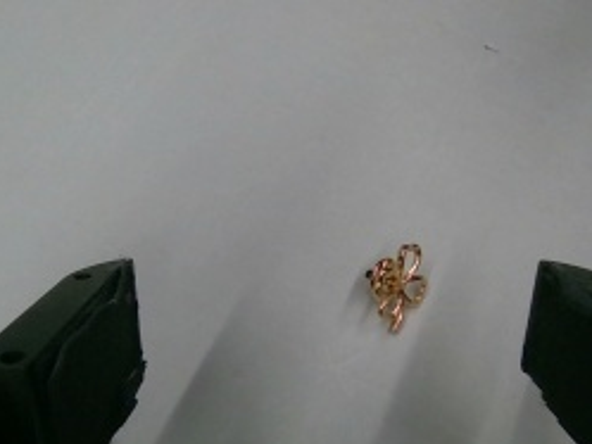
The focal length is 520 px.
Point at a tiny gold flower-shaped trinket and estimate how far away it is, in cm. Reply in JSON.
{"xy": [398, 286], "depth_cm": 12.9}
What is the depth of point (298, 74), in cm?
15.8
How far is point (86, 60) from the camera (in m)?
0.158
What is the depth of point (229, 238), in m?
0.135
